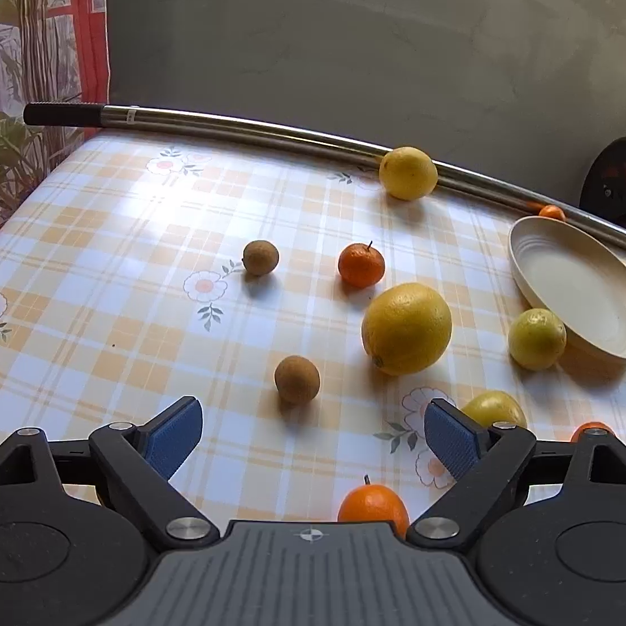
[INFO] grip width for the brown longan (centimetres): 2.6
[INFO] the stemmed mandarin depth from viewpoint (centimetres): 30.9
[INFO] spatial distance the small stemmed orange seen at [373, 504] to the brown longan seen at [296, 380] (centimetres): 8.3
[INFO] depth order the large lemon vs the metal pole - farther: metal pole
